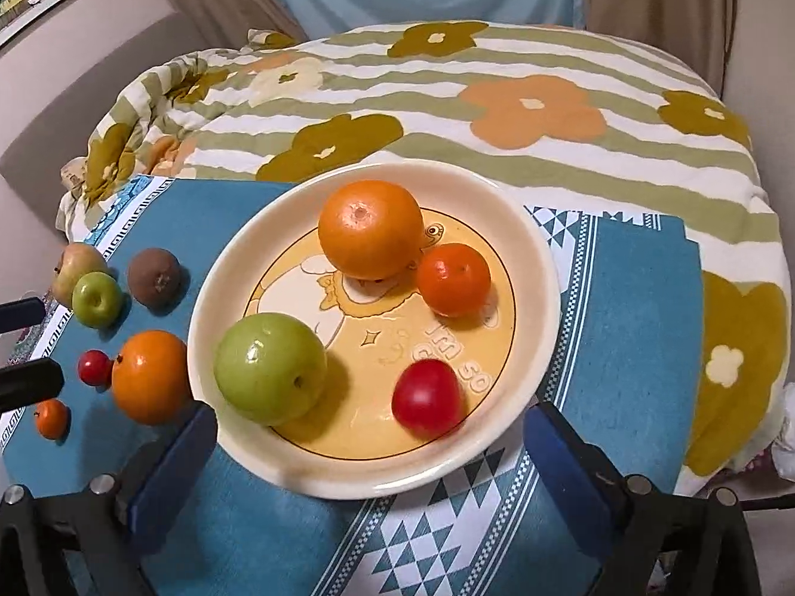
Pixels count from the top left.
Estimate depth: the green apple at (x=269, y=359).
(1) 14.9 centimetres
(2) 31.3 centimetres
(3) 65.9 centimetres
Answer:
1
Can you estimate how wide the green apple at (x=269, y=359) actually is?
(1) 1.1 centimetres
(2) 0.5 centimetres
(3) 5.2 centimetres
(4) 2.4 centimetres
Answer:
3
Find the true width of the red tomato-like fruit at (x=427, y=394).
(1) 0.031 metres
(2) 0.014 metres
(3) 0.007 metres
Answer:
1
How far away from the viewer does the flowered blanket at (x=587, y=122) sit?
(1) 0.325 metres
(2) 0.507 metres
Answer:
2
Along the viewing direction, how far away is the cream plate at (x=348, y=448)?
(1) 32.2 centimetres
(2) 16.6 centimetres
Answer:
2
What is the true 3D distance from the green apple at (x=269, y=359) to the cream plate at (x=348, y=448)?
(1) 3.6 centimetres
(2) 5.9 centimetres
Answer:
2
